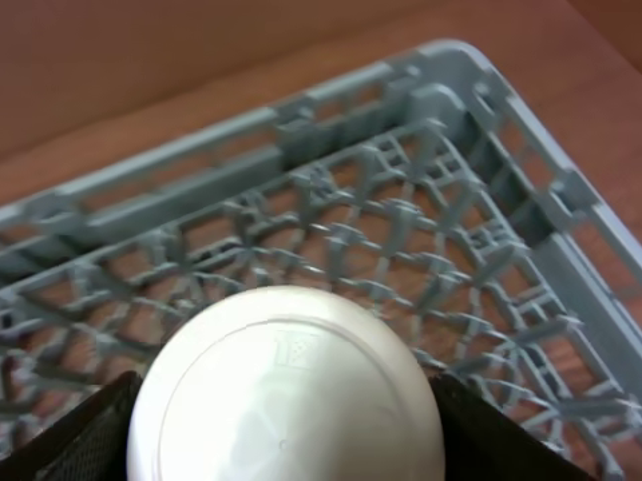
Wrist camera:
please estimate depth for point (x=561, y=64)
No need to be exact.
Point (x=561, y=64) sits about 46 cm away.
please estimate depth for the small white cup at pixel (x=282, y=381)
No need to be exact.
The small white cup at pixel (x=282, y=381) sits about 7 cm away.
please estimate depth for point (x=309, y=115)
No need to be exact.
Point (x=309, y=115) sits about 33 cm away.
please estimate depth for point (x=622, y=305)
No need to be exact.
Point (x=622, y=305) sits about 31 cm away.
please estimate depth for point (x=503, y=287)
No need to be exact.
Point (x=503, y=287) sits about 36 cm away.
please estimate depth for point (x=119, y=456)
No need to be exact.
Point (x=119, y=456) sits about 8 cm away.
